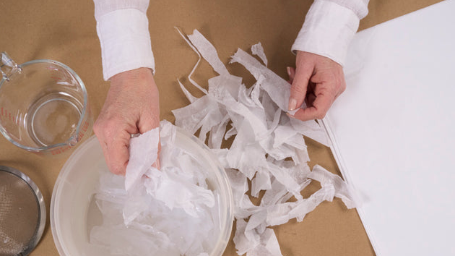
[INFO] range to the plastic bowl at column 86, row 212: 715 millimetres
[INFO] depth of the glass measuring cup at column 41, row 105: 758 millimetres
[INFO] the plastic bowl at column 86, row 212 → the glass measuring cup at column 41, row 105 length: 181 millimetres
